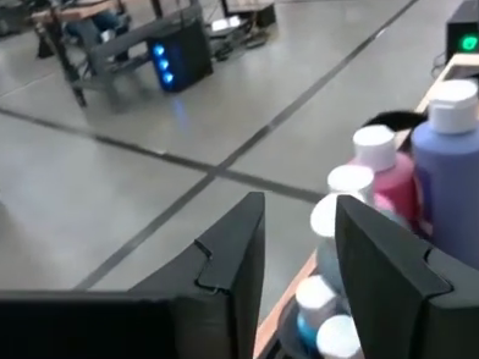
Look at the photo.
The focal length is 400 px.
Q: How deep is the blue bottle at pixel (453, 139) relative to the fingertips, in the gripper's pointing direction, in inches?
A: 5.0 in
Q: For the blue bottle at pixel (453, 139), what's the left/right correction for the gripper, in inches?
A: Right by 4.0 in
